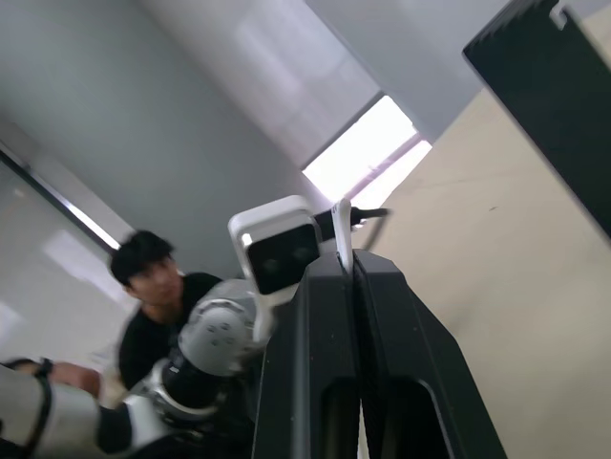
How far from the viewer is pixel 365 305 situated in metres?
0.070

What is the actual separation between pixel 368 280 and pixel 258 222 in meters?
0.137

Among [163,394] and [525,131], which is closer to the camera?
[525,131]

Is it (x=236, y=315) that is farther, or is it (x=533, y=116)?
(x=236, y=315)

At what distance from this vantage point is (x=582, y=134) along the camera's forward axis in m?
0.188

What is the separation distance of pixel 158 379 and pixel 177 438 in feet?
0.167

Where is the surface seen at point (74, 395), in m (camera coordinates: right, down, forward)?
(-0.174, 0.126, 0.288)

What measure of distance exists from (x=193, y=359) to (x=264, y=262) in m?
0.145

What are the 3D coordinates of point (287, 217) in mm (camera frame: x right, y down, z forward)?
(-9, -6, 204)

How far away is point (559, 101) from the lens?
18.2 centimetres

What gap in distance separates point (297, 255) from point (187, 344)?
0.503 ft

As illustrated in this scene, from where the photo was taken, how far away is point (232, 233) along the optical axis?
0.213m

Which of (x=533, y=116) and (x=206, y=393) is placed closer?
(x=533, y=116)

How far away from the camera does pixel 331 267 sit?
0.083 meters

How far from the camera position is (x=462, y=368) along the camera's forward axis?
6.2 cm

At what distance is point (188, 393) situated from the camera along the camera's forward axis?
0.315 meters

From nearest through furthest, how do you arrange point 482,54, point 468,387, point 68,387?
point 468,387, point 482,54, point 68,387

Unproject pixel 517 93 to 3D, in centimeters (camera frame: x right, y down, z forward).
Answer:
(10.5, -6.7, 18.3)

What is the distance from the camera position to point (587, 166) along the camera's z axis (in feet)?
0.635

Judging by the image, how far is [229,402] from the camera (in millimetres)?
330

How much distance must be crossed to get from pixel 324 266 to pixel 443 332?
0.092 ft

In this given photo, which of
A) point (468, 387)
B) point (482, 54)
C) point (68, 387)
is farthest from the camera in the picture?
point (68, 387)
